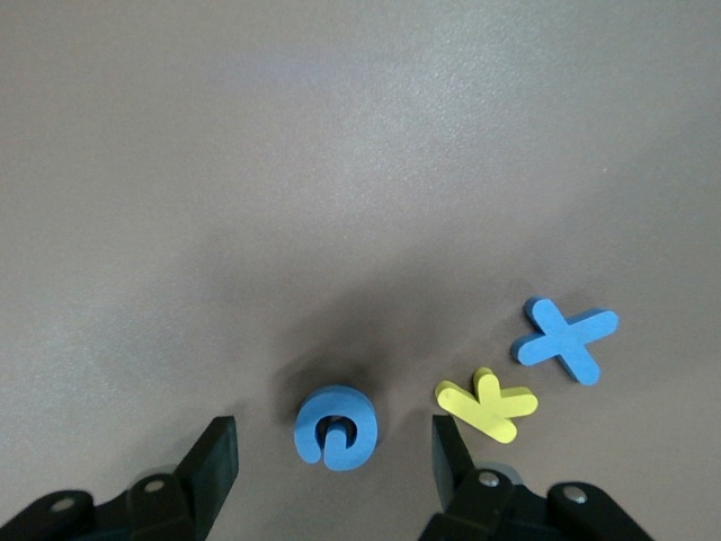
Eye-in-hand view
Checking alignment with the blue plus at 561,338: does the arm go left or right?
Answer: right
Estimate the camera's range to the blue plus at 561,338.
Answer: 0.158 m
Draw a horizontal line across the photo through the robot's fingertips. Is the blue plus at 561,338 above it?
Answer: yes
